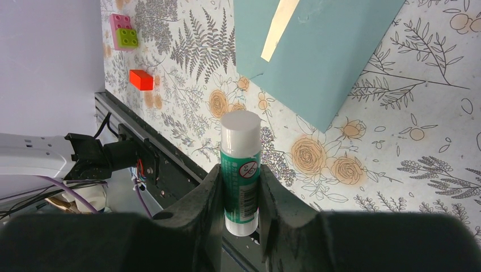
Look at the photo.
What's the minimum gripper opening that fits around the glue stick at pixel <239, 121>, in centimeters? Maybe 1.8 cm.
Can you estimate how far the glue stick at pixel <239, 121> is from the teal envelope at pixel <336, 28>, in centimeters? About 15.5 cm apart.
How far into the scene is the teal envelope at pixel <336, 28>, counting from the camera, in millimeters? That's 207 mm.
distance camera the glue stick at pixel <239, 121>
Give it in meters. It's 0.107 m away.
